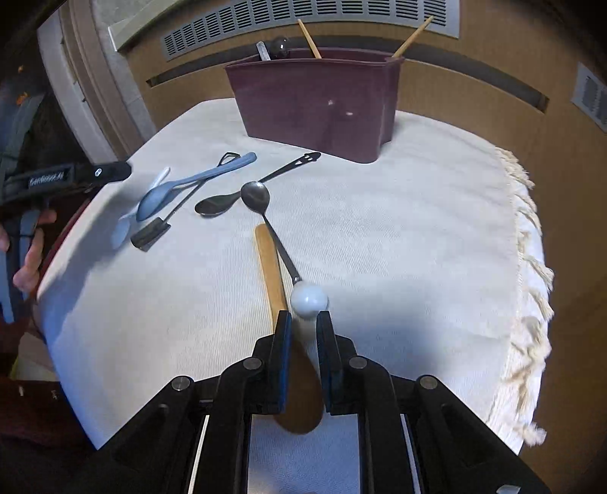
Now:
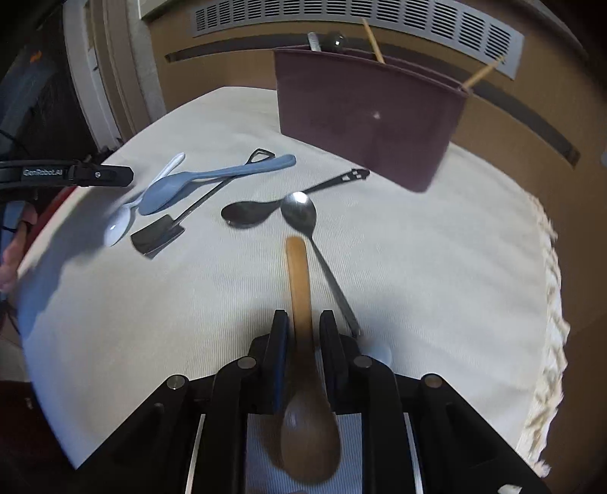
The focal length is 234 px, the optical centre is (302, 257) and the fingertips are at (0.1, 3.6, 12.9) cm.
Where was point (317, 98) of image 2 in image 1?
[267, 101]
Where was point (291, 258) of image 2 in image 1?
[255, 238]
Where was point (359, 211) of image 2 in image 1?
[311, 189]
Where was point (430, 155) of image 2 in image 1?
[372, 128]
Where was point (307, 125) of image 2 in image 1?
[265, 125]
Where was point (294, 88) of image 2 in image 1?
[249, 96]
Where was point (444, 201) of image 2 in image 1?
[394, 166]
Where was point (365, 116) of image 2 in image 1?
[312, 106]
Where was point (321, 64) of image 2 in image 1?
[267, 71]
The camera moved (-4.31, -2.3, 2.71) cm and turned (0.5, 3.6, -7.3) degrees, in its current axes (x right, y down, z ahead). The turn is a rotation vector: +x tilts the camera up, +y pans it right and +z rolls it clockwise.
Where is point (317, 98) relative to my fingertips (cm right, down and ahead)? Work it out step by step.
Match in image 1: (267, 101)
Lens distortion: too large to triangulate
Depth: about 17.8 cm
Right of the camera: about 1.4 cm
Down from the camera: about -14.6 cm
Offset = (right, down, depth) - fingertips = (1.4, -14.6, 17.8) - (0.1, 3.6, 12.9) = (1.3, -18.2, 4.9) cm
Is that point where the fingertips would close? no
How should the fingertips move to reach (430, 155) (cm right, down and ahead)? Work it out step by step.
Match in image 1: (372, 128)
Lens distortion: too large to triangulate
Depth: about 15.4 cm
Right of the camera: about 10.2 cm
Down from the camera: about -8.1 cm
Offset = (right, down, depth) - fingertips = (10.2, -8.1, 15.4) - (0.1, 3.6, 12.9) = (10.1, -11.7, 2.5) cm
Is that point where the fingertips would close? no
